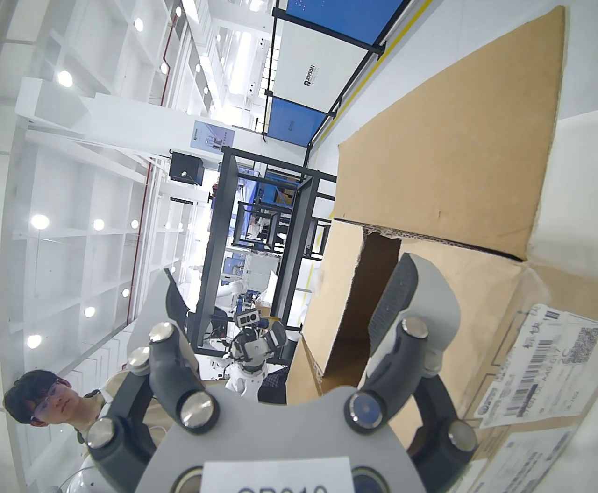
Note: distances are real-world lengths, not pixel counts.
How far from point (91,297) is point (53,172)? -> 232.5cm
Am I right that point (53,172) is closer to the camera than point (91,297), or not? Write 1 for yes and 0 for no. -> 1
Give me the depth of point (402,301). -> 8.0cm
